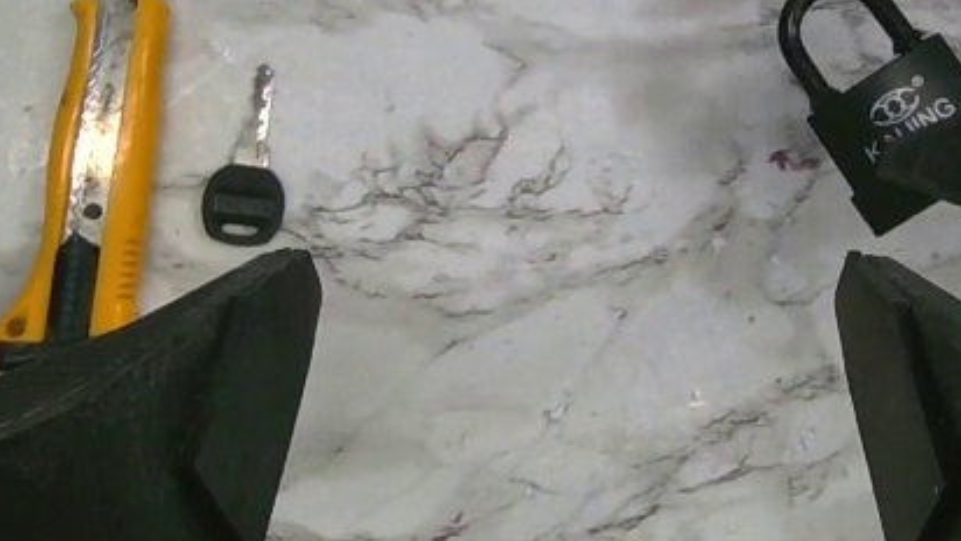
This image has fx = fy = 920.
Suppose the photo fades out column by column, beginning on the right. Is the yellow utility knife near <80, 294> gone before the middle of the picture? No
If I crop a thin strip at a time from the left side, which of the tiny silvery metal key near <246, 194> or the yellow utility knife near <80, 294> stays in the picture longer? The tiny silvery metal key
